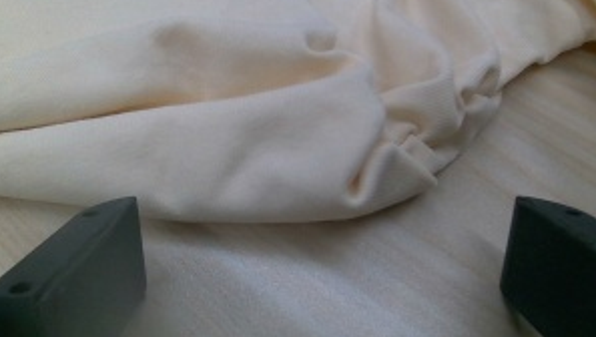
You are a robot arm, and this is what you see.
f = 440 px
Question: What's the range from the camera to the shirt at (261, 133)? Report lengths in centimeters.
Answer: 10cm from the camera.

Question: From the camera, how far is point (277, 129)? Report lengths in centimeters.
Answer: Depth: 10cm.

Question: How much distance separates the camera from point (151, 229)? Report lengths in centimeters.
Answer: About 11cm.

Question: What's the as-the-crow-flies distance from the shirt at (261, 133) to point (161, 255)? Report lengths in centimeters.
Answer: Straight line: 4cm.

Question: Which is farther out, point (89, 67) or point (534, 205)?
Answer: Point (89, 67) lies farther out.

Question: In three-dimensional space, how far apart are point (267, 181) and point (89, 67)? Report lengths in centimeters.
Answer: Best guess: 6cm.

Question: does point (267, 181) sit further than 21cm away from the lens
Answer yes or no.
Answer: no

